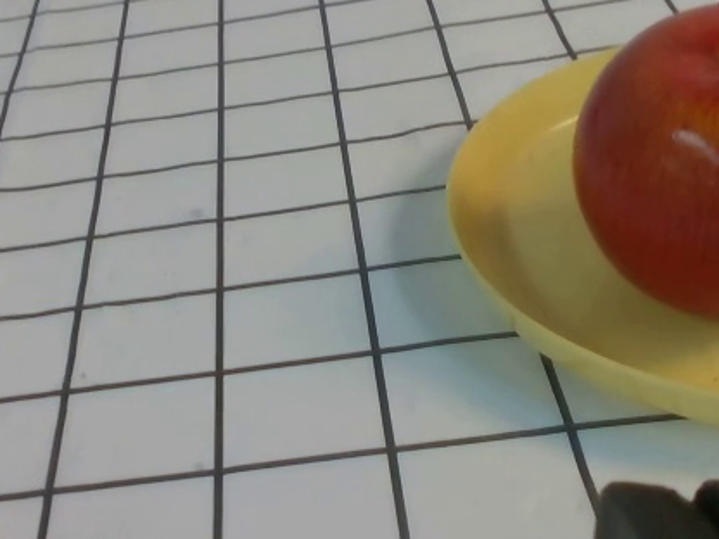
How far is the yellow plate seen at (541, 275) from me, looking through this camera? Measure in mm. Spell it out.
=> Three hundred thirty-six millimetres.
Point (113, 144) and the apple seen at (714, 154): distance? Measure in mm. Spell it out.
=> Two hundred fifty-four millimetres.
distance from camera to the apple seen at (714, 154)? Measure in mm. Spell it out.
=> Two hundred sixty-four millimetres.
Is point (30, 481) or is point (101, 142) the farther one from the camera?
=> Point (101, 142).
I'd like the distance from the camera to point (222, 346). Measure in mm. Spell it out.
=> Three hundred thirty-one millimetres.
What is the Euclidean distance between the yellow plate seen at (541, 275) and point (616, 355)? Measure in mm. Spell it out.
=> Forty-one millimetres.
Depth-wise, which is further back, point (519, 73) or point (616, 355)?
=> Point (519, 73).
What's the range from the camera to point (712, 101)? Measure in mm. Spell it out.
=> Two hundred sixty-six millimetres.
